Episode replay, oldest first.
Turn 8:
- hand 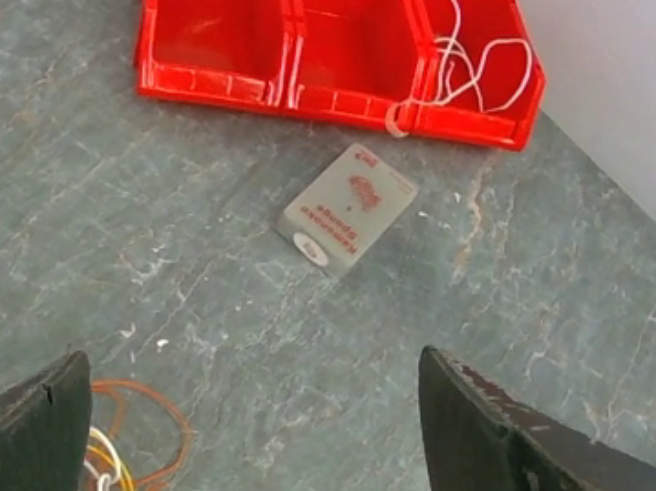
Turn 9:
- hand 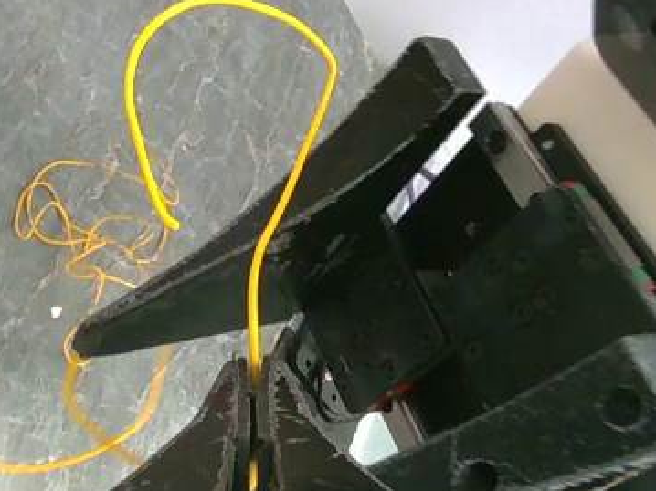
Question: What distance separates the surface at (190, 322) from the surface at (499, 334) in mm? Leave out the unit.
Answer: 85

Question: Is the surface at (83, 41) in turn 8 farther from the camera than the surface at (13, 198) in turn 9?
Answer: Yep

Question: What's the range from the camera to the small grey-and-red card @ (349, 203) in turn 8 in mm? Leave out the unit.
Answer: 579

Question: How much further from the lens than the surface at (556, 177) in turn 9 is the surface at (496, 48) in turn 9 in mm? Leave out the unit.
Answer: 585

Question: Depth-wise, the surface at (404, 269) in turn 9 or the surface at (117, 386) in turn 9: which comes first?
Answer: surface at (404, 269) in turn 9

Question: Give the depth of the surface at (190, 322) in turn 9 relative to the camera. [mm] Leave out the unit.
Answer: 203

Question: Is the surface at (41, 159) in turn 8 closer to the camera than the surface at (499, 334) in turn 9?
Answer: Nope

